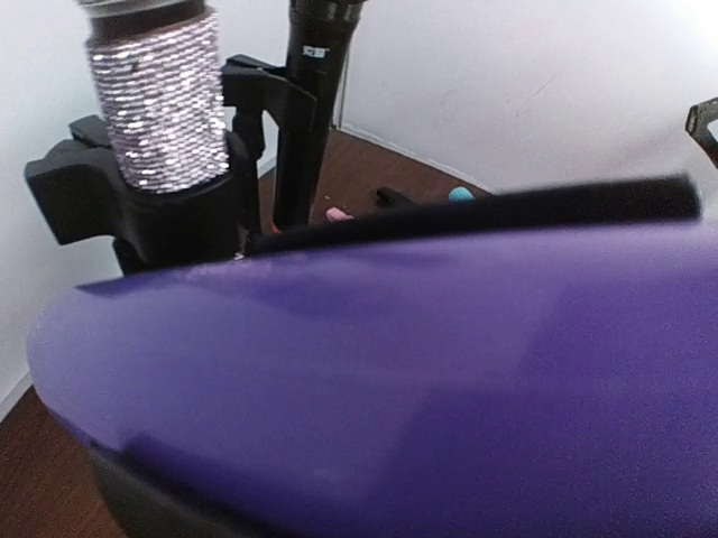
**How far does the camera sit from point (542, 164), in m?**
Approximately 0.674 m.

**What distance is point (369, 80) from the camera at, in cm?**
Approximately 73.3 cm.

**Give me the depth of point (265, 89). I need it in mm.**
Approximately 213 mm.

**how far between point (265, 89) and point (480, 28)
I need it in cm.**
Approximately 54.8 cm.

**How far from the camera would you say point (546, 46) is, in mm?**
Approximately 521 mm.

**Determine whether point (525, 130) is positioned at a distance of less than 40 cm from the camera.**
No.

